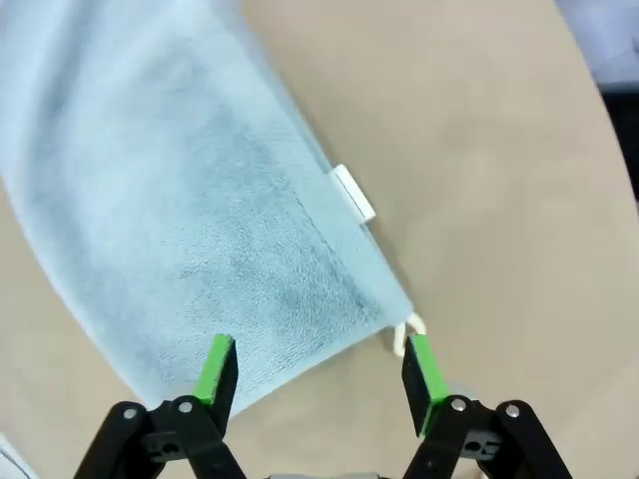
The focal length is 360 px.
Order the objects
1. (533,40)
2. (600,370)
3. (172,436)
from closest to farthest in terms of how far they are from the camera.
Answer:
(172,436)
(533,40)
(600,370)

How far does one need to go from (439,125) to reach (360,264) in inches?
3.30

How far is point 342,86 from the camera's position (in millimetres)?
168

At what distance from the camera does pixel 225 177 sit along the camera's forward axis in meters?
0.176

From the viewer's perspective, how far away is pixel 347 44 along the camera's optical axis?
0.164 meters

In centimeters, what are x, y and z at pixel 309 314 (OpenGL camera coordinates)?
(-0.6, -3.6, -19.1)

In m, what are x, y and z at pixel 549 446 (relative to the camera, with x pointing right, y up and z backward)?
(0.059, -0.052, -0.070)

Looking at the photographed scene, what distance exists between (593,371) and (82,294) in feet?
1.186

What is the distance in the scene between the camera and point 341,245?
7.22 inches

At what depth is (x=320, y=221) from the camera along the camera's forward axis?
0.592 feet

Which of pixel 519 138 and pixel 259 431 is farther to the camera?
pixel 259 431

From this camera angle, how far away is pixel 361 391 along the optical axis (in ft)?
0.666

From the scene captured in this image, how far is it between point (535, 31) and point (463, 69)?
62 millimetres

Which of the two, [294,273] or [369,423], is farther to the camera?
[369,423]

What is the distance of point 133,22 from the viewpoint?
15.6 centimetres

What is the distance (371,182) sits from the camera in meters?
0.178

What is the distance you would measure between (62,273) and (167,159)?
10.4 centimetres

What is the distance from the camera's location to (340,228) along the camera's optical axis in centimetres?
18.2

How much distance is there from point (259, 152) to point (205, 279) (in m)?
0.073

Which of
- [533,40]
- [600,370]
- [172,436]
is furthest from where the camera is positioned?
[600,370]

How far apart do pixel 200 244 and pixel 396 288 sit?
106 millimetres

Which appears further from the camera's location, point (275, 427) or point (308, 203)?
point (275, 427)

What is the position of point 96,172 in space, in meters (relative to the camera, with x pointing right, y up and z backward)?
(-0.127, 0.043, -0.173)
